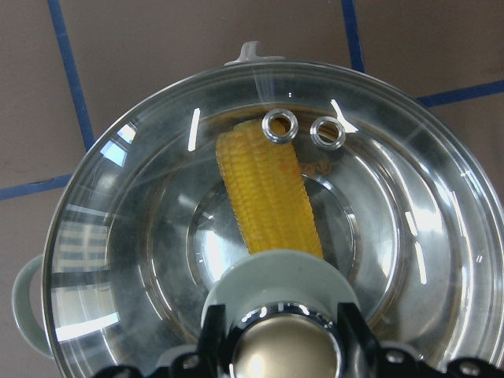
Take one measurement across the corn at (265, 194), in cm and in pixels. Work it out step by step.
Actual span: about 4.9 cm
Endpoints: (231, 205), (303, 184)
Span in the image = sqrt((303 - 231)^2 + (205 - 184)^2) = 75 px
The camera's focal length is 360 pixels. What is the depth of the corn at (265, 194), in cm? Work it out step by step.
Distance = focal length * actual span / span in the image = 360 * 4.9 / 75 = 23.5 cm
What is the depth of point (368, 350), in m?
0.118
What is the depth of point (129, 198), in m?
0.207
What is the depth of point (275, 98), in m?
0.191
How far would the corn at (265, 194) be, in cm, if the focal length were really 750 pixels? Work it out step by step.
Distance = focal length * actual span / span in the image = 750 * 4.9 / 75 = 49.0 cm
